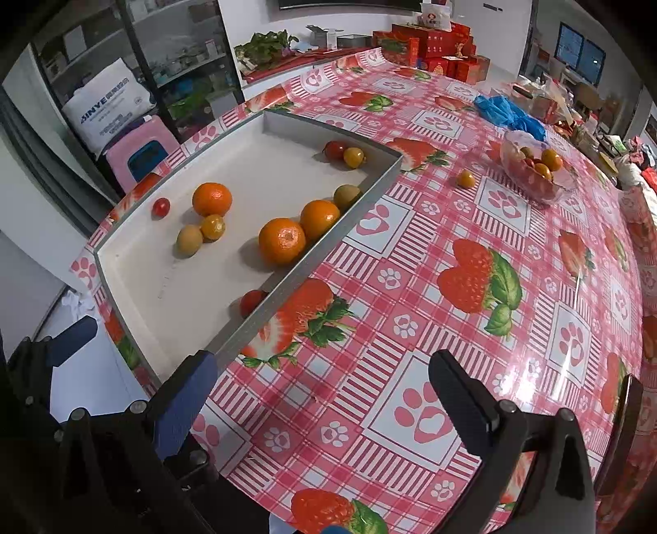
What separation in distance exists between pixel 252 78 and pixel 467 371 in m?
1.688

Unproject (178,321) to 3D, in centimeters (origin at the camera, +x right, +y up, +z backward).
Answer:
(-12.5, -3.5, -19.4)

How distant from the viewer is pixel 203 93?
103.2 cm

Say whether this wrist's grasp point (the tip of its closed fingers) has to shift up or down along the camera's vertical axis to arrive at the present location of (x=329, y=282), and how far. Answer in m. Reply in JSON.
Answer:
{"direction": "up", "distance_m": 0.035}

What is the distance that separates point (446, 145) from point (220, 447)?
0.422m

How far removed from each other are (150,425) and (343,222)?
0.597 ft

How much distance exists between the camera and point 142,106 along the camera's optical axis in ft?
2.102

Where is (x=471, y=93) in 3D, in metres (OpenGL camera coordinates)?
(0.345, 0.432, -0.385)

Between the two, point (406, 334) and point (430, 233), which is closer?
point (406, 334)

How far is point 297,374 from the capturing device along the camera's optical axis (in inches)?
6.85

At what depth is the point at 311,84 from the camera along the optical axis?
0.367m

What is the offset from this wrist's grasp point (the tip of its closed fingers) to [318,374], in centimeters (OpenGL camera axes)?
(-0.3, -3.1, -4.4)

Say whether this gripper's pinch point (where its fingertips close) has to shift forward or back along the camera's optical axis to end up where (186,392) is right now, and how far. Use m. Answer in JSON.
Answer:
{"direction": "back", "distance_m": 0.051}

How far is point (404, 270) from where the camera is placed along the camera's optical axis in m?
0.204

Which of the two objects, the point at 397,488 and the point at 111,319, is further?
the point at 111,319

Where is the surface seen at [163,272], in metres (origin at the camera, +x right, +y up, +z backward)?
(-0.159, 0.008, -0.217)

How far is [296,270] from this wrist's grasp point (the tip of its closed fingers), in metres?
0.067

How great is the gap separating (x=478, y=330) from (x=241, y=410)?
196 millimetres

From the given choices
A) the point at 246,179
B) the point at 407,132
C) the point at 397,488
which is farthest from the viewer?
the point at 407,132

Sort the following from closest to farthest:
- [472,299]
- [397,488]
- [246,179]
[397,488] → [472,299] → [246,179]

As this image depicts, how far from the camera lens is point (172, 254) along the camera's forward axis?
0.226m

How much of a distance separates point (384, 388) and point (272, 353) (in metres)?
0.087

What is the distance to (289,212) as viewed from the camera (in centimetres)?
23.7

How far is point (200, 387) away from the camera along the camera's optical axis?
0.090 meters

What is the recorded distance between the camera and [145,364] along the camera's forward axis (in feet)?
0.487

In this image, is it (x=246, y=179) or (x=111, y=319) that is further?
(x=246, y=179)

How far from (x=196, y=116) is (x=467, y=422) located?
1641mm
